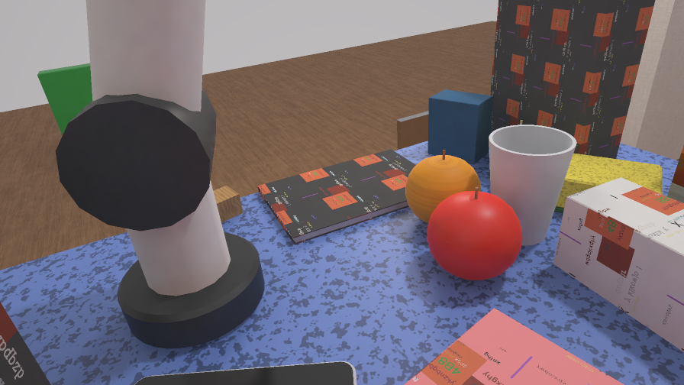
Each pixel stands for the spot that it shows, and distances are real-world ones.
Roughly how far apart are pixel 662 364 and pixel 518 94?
1.178ft

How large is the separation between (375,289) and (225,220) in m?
0.208

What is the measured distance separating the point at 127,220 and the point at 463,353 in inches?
8.79

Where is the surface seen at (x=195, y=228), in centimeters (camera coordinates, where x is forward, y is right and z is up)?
(32.0, -10.8, -2.7)

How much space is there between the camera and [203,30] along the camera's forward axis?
0.280 meters

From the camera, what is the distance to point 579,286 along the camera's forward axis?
360 mm

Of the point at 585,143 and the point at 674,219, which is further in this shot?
the point at 585,143

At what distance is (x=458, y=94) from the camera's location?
1.888 ft

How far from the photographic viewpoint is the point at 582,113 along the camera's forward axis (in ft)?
1.543

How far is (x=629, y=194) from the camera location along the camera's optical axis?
1.139 ft

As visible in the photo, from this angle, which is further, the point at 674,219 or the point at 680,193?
the point at 680,193

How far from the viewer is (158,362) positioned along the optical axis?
1.067 feet

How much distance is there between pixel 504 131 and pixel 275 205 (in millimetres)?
259

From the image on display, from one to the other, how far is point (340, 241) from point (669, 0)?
180.6cm

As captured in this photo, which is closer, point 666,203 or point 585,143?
point 666,203

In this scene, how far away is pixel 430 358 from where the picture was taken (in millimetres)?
309

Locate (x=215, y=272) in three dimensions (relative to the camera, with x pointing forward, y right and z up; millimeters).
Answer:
(346, -101, -64)

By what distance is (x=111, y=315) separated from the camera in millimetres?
375

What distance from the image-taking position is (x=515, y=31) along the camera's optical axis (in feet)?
1.754

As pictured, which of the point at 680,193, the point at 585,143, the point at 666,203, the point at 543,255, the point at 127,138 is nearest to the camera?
the point at 127,138

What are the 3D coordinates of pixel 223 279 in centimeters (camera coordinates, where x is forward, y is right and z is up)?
(35.0, -9.6, -7.0)

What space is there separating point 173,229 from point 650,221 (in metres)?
0.343

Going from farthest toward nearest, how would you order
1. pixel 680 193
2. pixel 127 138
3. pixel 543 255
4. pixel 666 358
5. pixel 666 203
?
pixel 680 193
pixel 543 255
pixel 666 203
pixel 666 358
pixel 127 138
